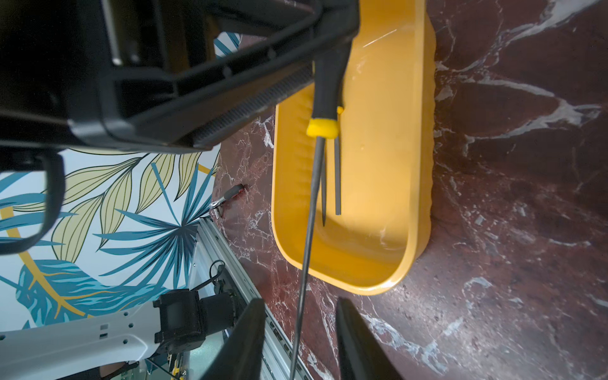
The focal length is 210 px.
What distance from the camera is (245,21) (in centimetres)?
9.3

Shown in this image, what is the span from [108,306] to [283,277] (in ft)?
1.971

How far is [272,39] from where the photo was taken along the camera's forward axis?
0.220 feet

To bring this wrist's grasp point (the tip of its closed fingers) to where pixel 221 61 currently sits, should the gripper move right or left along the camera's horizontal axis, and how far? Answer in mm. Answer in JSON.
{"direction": "left", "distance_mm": 24}

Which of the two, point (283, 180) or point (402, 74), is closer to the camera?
point (402, 74)

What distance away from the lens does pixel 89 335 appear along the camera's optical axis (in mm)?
275

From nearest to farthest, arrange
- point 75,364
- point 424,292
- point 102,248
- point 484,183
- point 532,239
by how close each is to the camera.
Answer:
point 532,239
point 484,183
point 424,292
point 75,364
point 102,248

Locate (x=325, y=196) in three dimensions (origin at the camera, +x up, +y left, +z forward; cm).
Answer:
(-1.1, -3.4, 27.6)

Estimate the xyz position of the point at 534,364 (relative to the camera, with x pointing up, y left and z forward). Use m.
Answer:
(-0.108, -0.154, 0.139)

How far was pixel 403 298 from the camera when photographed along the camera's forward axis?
20.2cm

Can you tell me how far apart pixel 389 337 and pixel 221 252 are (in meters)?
0.428

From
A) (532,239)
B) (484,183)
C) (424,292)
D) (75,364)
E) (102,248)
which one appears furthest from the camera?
(102,248)

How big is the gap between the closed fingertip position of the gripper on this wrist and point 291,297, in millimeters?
253

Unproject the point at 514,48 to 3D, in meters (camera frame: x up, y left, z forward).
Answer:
(0.093, -0.156, 0.153)

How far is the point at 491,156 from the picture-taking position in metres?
0.160

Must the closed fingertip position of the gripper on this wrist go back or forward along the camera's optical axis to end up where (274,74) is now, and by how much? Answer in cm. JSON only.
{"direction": "back", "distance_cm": 2.5}

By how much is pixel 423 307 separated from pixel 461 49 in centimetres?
20.8

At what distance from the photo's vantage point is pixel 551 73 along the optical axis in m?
0.140

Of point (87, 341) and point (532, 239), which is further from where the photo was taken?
point (87, 341)

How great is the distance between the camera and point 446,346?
17.4 centimetres

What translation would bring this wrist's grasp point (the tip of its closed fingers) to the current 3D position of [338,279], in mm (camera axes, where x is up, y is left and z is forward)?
(-22, -32, 84)

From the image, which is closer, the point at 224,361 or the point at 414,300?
the point at 224,361

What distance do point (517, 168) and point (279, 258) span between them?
301 mm

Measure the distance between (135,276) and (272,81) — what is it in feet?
2.503

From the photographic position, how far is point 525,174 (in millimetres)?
146

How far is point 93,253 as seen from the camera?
535 mm

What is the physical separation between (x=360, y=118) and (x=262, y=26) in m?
0.172
